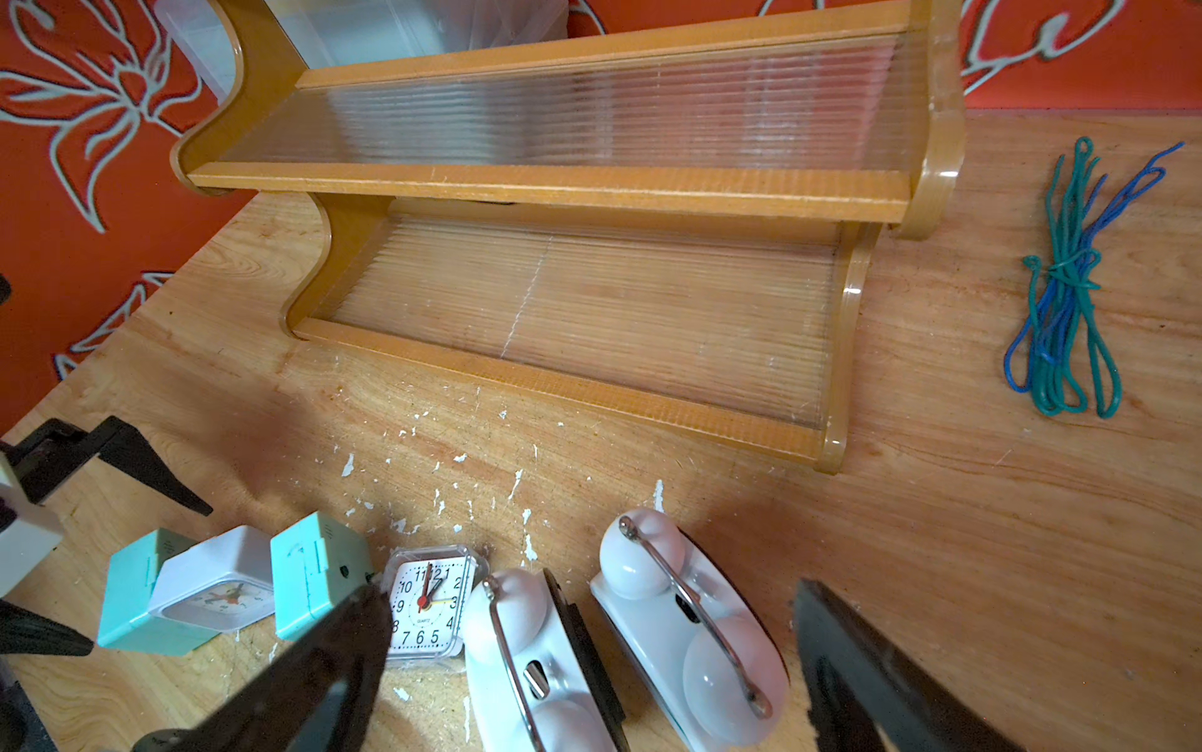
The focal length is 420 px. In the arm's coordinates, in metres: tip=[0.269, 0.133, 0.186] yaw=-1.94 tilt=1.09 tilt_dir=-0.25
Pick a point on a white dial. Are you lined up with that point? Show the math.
White dial: at (432, 586)
Where the gripper would land if lowered vertically: (639, 640)
Error right in the image ≈ -0.136 m
Error up in the image ≈ 0.033 m
Image right, in the arm's axes = (cos(yaw), sin(yaw)) = (cos(-1.94), sin(-1.94)) = (-0.361, -0.933)
Image up, in the arm's axes = (-sin(yaw), cos(yaw)) = (0.933, -0.361)
Move = error right * image right + error up * image up = -0.136 * (-0.361, -0.933) + 0.033 * (0.933, -0.361) = (0.080, 0.115) m
Goal = tip + move = (0.269, 0.133) + (0.080, 0.115) = (0.349, 0.248) m
Distance to move = sqrt(0.080^2 + 0.115^2) = 0.140 m
Lined up (within 0.02 m)? 0.140 >= 0.02, so no
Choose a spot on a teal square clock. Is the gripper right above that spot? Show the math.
Teal square clock: at (319, 552)
Where the gripper would land if lowered vertically: (639, 640)
Error right in the image ≈ -0.192 m
Error up in the image ≈ 0.046 m
Image right, in the arm's axes = (cos(yaw), sin(yaw)) = (cos(-1.94), sin(-1.94)) = (-0.361, -0.933)
Image up, in the arm's axes = (-sin(yaw), cos(yaw)) = (0.933, -0.361)
Move = error right * image right + error up * image up = -0.192 * (-0.361, -0.933) + 0.046 * (0.933, -0.361) = (0.112, 0.163) m
Goal = tip + move = (0.269, 0.133) + (0.112, 0.163) = (0.381, 0.296) m
Distance to move = sqrt(0.112^2 + 0.163^2) = 0.198 m
Lined up (within 0.02 m)? 0.198 >= 0.02, so no
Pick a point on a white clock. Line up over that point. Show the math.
White clock: at (215, 591)
Where the gripper would land if lowered vertically: (639, 640)
Error right in the image ≈ -0.268 m
Error up in the image ≈ 0.029 m
Image right, in the arm's axes = (cos(yaw), sin(yaw)) = (cos(-1.94), sin(-1.94)) = (-0.361, -0.933)
Image up, in the arm's axes = (-sin(yaw), cos(yaw)) = (0.933, -0.361)
Move = error right * image right + error up * image up = -0.268 * (-0.361, -0.933) + 0.029 * (0.933, -0.361) = (0.124, 0.240) m
Goal = tip + move = (0.269, 0.133) + (0.124, 0.240) = (0.393, 0.373) m
Distance to move = sqrt(0.124^2 + 0.240^2) = 0.270 m
Lined up before moving (within 0.02 m)? 0.270 >= 0.02, so no
